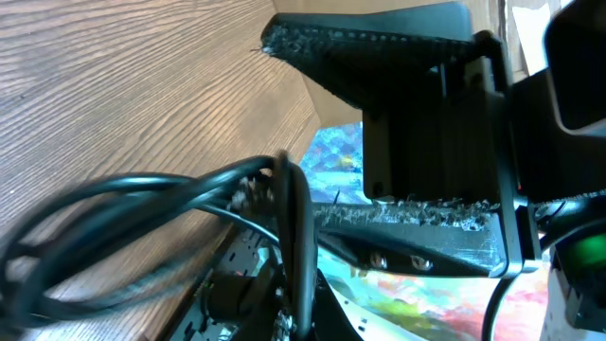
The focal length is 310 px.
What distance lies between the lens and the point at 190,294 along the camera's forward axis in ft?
1.337

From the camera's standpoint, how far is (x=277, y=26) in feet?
0.340

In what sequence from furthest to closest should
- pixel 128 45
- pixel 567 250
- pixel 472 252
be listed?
pixel 128 45 > pixel 567 250 > pixel 472 252

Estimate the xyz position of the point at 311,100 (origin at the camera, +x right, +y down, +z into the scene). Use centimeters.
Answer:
(1.9, -18.6, 81.7)

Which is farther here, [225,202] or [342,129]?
[342,129]

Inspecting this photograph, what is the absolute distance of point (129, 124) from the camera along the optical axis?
1.226 ft

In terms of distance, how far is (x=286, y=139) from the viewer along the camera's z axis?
2.262 ft

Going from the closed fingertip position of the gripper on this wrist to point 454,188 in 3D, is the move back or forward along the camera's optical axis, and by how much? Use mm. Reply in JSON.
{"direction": "forward", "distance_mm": 24}

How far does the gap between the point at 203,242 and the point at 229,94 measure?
25.6 centimetres

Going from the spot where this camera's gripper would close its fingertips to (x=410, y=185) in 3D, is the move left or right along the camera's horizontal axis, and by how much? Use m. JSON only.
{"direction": "right", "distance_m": 0.050}

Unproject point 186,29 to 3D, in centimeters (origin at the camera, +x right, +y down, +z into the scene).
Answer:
(-18.1, -21.7, 46.9)

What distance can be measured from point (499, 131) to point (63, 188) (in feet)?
1.219

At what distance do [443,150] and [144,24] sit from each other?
0.434 metres

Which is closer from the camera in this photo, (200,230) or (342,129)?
(200,230)

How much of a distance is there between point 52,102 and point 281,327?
363 mm

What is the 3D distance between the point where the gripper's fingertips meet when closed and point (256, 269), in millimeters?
442

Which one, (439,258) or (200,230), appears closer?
(439,258)

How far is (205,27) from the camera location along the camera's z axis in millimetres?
509

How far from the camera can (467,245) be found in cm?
9.6

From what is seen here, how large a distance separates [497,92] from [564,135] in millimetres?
31

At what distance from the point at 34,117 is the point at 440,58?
357 millimetres

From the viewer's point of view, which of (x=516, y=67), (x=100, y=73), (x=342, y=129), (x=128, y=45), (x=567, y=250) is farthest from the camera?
(x=342, y=129)

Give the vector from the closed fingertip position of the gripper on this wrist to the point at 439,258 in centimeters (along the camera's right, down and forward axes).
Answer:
(4.4, -0.6, 0.2)

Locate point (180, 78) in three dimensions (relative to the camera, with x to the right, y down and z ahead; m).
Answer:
(-0.182, -0.137, 0.451)

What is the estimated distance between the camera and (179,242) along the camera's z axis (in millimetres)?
417

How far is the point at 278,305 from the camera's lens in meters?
0.067

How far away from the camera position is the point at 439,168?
5.01 inches
